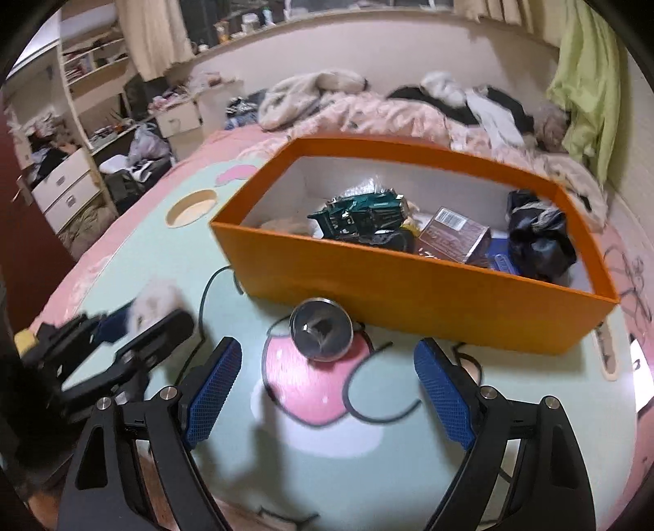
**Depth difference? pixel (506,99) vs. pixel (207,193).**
326 mm.

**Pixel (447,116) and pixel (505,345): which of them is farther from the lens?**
Pixel (447,116).

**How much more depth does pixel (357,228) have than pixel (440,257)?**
37 mm.

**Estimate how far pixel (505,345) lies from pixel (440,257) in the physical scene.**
72 mm.

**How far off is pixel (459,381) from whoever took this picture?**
75 mm.

